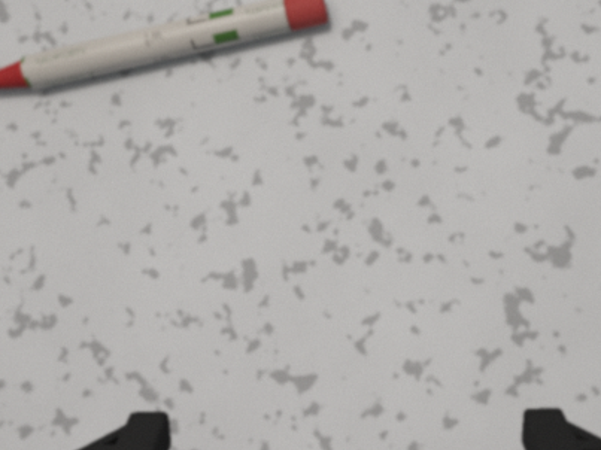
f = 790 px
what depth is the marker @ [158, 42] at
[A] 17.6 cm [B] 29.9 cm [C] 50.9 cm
B
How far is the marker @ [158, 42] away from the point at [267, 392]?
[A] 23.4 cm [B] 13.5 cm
B
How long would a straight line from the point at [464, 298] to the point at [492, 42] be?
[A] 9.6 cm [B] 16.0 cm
A
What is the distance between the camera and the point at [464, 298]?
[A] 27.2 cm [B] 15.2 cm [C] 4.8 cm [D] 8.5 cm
A
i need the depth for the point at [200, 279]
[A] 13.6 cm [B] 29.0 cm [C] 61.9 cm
B
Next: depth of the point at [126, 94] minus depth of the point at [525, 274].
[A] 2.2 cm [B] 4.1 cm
B
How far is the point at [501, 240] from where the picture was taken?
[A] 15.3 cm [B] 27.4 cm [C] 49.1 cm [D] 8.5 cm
B
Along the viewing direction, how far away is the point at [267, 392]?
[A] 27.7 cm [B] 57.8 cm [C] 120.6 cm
A
